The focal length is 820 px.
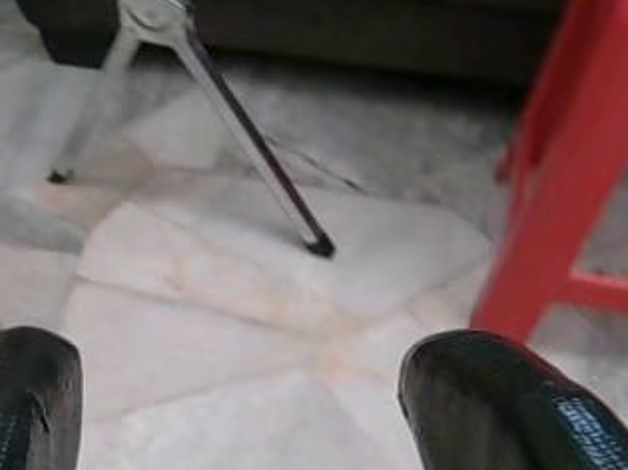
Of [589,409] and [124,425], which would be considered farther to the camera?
[124,425]

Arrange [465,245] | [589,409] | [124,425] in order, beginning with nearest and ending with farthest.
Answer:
[589,409], [124,425], [465,245]

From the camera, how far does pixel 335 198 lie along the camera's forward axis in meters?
1.14

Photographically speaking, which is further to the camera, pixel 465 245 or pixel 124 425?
pixel 465 245

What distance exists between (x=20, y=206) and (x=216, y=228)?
28.6 centimetres

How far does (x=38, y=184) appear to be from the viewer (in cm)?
115.5

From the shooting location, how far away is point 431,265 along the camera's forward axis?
106.1 cm

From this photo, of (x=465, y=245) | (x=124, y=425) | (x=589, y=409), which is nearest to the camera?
(x=589, y=409)

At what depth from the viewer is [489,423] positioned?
8.0 centimetres

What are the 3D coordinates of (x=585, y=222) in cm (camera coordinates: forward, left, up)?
(84.1, -26.0, 1.0)

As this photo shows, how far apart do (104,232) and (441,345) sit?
1.04 meters

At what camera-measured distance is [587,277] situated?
88.8 centimetres

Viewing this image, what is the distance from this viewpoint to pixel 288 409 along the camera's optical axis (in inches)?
35.86

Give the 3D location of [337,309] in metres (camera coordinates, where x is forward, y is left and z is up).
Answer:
(1.009, -0.028, -0.093)

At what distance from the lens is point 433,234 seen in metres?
1.10

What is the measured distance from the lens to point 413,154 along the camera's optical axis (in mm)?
1209

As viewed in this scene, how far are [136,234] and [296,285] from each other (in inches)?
9.21

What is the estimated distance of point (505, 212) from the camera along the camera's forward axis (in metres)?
1.13

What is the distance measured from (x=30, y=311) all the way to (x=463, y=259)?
55.1 centimetres

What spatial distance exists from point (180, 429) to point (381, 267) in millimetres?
335

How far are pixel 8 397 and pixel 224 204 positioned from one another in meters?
1.07

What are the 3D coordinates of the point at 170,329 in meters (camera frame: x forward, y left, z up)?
(0.980, 0.174, -0.116)
